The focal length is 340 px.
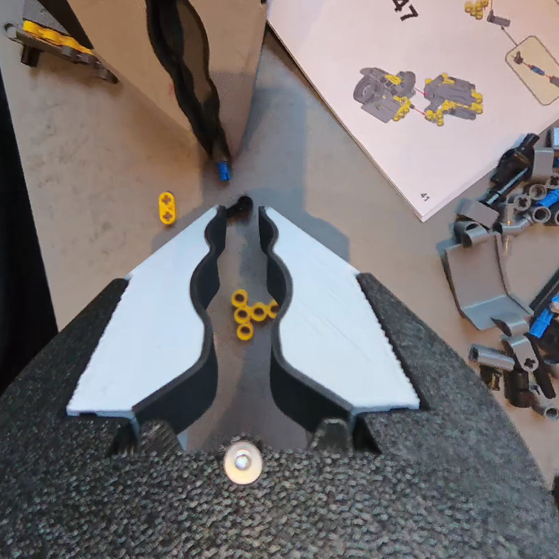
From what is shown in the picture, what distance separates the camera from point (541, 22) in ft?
0.502

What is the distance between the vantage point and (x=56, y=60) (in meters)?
0.147

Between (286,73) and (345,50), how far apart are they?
2.9 cm

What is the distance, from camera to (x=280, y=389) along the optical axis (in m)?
0.078

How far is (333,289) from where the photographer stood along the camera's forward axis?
0.094 metres

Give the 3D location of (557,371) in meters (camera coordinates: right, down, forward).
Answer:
(0.122, 0.039, 0.173)

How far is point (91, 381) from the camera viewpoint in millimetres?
66

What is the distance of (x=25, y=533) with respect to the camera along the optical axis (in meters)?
0.045

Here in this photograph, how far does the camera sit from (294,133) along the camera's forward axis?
0.158 meters

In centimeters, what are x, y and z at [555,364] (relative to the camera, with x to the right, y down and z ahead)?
(12.2, 3.6, 17.3)

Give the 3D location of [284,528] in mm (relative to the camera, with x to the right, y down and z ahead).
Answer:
(0, 32, 49)

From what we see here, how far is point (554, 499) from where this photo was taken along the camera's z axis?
0.189 m

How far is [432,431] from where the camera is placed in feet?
0.217

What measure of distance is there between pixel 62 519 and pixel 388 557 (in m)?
0.042

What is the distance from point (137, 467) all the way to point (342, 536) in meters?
0.030

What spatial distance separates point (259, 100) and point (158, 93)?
0.177 ft
